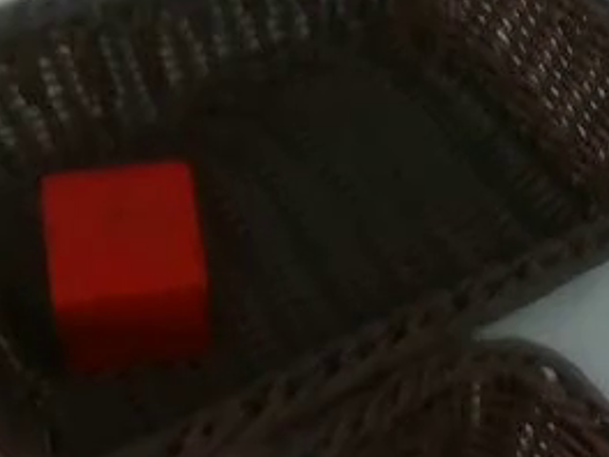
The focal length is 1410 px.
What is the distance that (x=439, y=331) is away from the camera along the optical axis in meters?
0.449

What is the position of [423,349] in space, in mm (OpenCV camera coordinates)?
(38, 38, 448)

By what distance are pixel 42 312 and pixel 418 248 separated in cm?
13.9

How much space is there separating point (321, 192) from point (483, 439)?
13.0cm

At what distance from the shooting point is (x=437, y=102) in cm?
57.3

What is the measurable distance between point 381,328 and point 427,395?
0.026m

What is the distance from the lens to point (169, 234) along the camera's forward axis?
1.531ft

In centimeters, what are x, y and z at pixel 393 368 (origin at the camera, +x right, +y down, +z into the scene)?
(2.8, 4.4, 44.4)

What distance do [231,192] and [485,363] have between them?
0.461ft

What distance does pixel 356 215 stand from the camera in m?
0.539

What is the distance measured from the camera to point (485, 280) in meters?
0.461

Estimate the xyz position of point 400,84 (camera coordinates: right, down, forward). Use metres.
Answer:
(0.039, -0.059, 0.578)

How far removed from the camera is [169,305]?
46.5 centimetres

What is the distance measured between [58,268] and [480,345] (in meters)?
0.137

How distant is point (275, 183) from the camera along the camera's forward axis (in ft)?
1.793

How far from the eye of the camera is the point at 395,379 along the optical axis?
17.40 inches

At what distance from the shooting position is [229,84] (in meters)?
0.569

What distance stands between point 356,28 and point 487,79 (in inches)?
2.34
